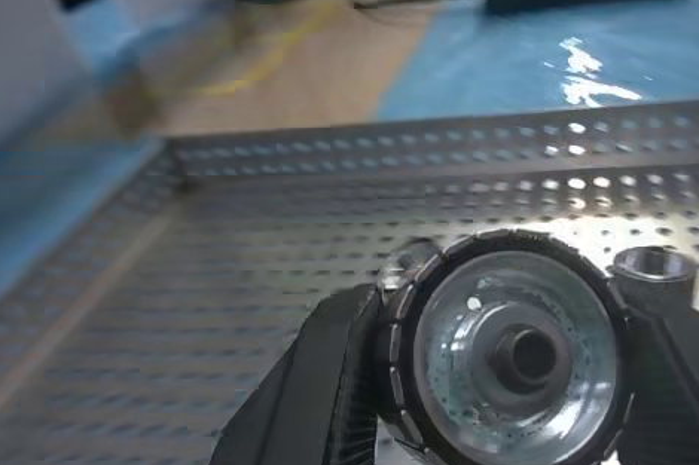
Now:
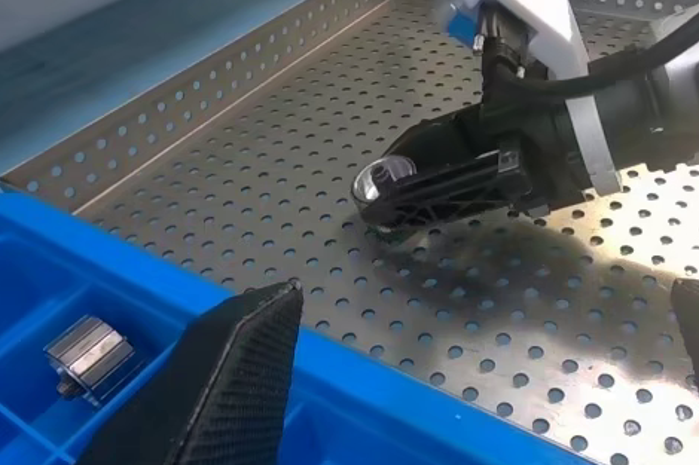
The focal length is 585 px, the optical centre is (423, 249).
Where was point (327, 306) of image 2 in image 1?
out of view
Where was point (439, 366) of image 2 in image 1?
out of view
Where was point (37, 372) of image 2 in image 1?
out of view
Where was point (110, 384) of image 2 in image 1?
out of view
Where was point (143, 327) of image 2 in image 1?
out of view
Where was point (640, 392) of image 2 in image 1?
out of view
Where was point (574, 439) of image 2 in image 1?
out of view
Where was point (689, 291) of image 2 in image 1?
on the gripper
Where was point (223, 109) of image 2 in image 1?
out of view
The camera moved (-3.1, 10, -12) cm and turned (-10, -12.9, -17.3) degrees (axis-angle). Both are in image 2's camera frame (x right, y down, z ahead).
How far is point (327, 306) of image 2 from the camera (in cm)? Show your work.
In image 1: out of view, so can't triangulate
Depth by eye ~ 26.9 cm
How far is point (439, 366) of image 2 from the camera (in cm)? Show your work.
In image 1: out of view, so can't triangulate
Depth by eye ~ 23.8 cm
